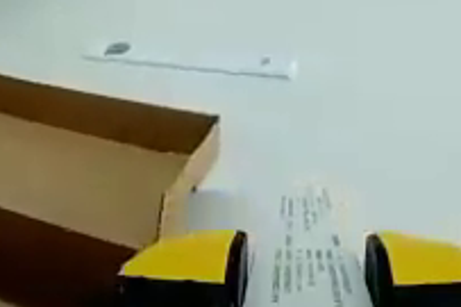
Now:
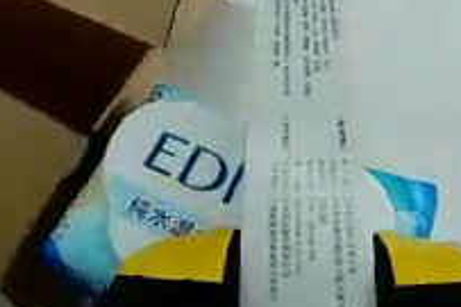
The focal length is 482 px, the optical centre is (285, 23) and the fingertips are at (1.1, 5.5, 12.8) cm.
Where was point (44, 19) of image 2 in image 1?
[35, 234]
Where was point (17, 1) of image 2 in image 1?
[6, 218]
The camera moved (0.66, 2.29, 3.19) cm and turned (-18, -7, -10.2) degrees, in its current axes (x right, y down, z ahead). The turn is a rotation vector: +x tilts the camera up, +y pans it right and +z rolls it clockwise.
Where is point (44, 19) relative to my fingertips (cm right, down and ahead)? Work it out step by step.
Same point in image 1: (35, 234)
Lens distortion: too large to triangulate
Estimated depth ≈ 27.8 cm
Right of the camera ≈ -15.3 cm
Down from the camera ≈ -0.3 cm
Offset = (right, down, depth) - fingertips = (-15.3, -0.3, 27.8) - (1.1, 5.5, 12.8) = (-16.4, -5.8, 15.0) cm
Is that point where the fingertips would close? no
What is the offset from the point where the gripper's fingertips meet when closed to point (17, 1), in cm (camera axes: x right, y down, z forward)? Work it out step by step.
Same point in image 1: (6, 218)
Lens distortion: too large to triangulate
Estimated depth ≈ 27.8 cm
Right of the camera ≈ -17.5 cm
Down from the camera ≈ -1.4 cm
Offset = (right, down, depth) - fingertips = (-17.5, -1.4, 27.8) - (1.1, 5.5, 12.8) = (-18.6, -6.9, 15.0) cm
Is that point where the fingertips would close? no
